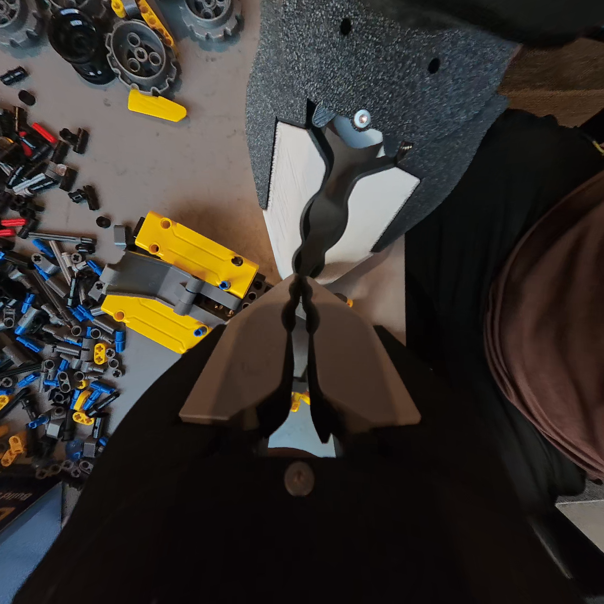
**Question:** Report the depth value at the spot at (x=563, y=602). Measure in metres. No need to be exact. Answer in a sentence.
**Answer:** The spot at (x=563, y=602) lies at roughly 0.04 metres from the camera.

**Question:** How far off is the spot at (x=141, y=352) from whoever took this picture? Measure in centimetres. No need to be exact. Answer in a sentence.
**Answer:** The spot at (x=141, y=352) has a depth from the camera of 19 centimetres.

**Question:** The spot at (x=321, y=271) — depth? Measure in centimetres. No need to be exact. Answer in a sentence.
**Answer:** The distance from the camera to the spot at (x=321, y=271) is 15 centimetres.

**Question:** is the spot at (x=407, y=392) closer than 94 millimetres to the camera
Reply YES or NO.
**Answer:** YES

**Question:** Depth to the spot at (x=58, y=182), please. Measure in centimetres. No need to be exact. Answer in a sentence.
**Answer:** The spot at (x=58, y=182) is at a depth of 18 centimetres.

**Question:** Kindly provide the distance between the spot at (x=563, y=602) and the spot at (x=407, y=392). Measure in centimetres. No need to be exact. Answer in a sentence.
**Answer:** The estimated distance from the spot at (x=407, y=392) to the spot at (x=563, y=602) is 4 centimetres.

